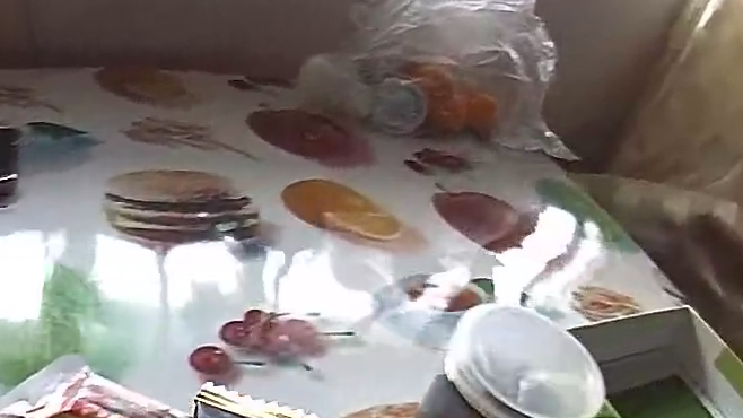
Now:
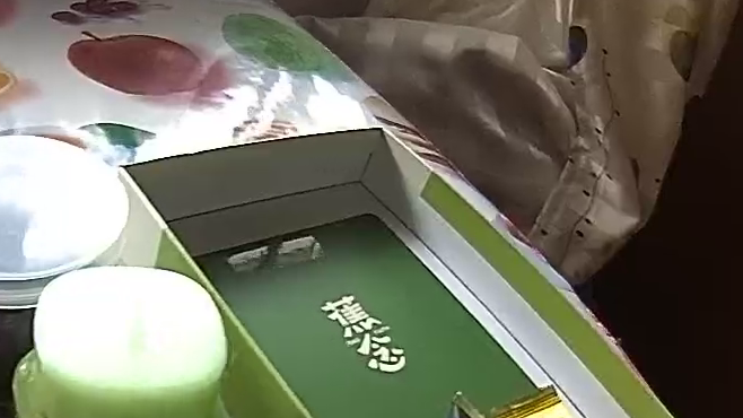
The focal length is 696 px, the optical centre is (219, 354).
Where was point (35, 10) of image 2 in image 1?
[388, 155]
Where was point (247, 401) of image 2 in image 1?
out of view
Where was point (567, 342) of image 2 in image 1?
out of view
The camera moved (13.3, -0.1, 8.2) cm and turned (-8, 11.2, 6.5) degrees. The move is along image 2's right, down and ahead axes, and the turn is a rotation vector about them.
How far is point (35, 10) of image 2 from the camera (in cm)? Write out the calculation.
Match in image 1: (388, 155)
Lens distortion: too large to triangulate
Depth ≈ 41.8 cm
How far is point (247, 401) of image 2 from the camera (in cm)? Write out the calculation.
Match in image 1: out of view, so can't triangulate
Depth ≈ 22.4 cm
